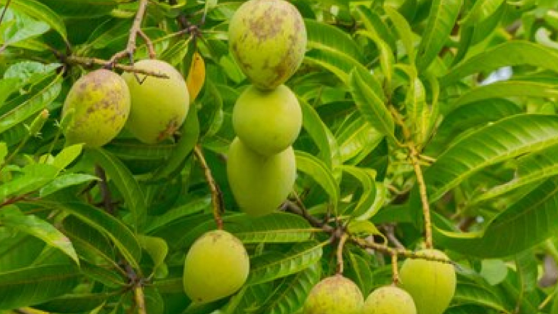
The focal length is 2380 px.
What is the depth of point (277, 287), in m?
2.734
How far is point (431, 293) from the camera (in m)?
2.577
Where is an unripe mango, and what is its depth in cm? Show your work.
Location: (156, 102)
Edges: (154, 144), (158, 60)
Size in the image = √((158 - 154)² + (144 - 60)²) = 84 px
True size ≈ 8.5 cm
Depth = focal length · true size / size in the image = 2380 · 8.5 / 84 = 240.8 cm
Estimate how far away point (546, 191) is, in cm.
276.9
